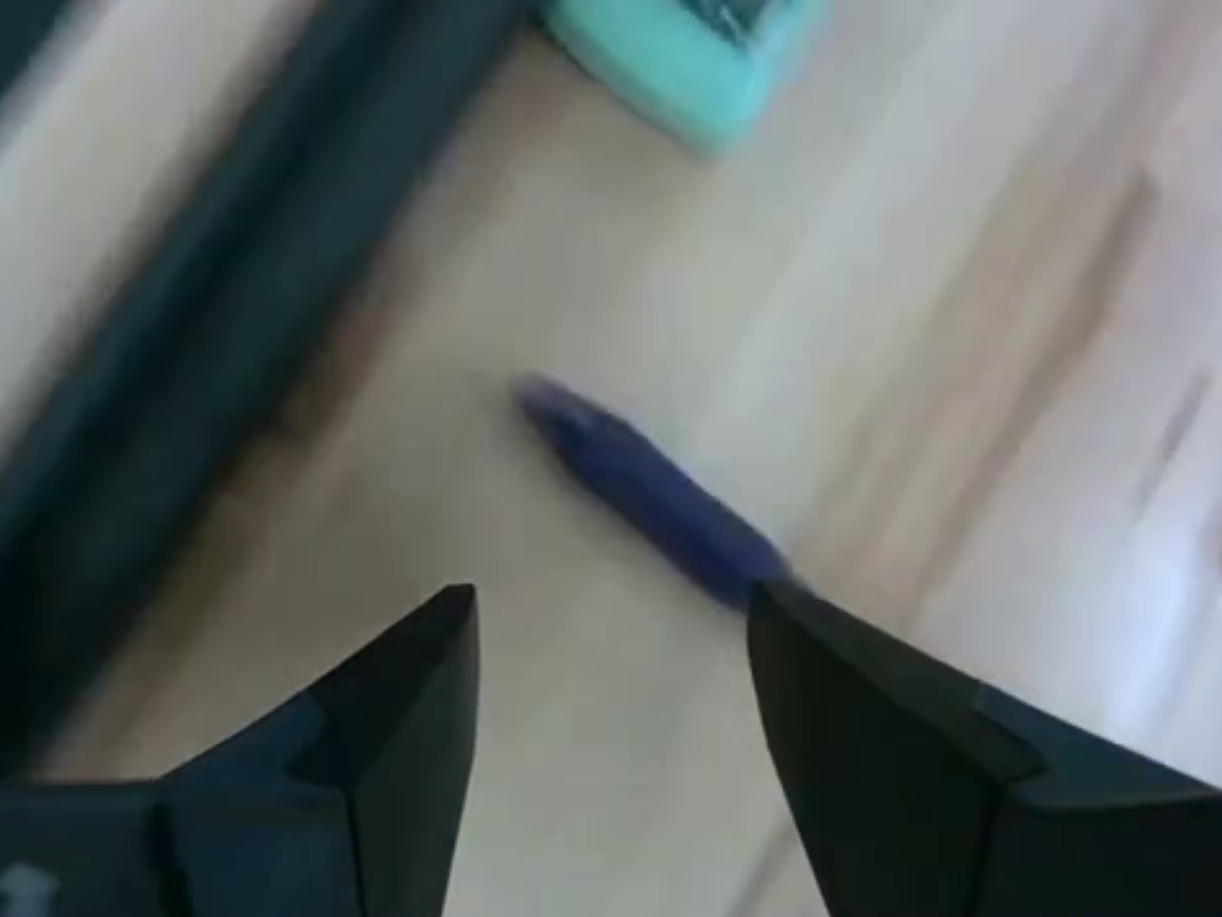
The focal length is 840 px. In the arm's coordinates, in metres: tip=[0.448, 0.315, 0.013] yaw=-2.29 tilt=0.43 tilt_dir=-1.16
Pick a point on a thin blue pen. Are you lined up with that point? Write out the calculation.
Thin blue pen: at (660, 499)
Spot straight below the gripper: (610, 618)
Gap right in the image ≈ 0.004 m
Gap up in the image ≈ 0.015 m
Image right, in the arm's axes = (cos(yaw), sin(yaw)) = (cos(-2.29), sin(-2.29)) = (-0.659, -0.752)
Image up, in the arm's axes = (-sin(yaw), cos(yaw)) = (0.752, -0.659)
Move = gap right * image right + gap up * image up = 0.004 * (-0.659, -0.752) + 0.015 * (0.752, -0.659) = (0.009, -0.013) m
Goal = tip + move = (0.448, 0.315) + (0.009, -0.013) = (0.457, 0.302) m
Length of the move = sqrt(0.009^2 + (-0.013)^2) = 0.016 m
Lined up (within 0.02 m)? 0.016 < 0.02, so yes
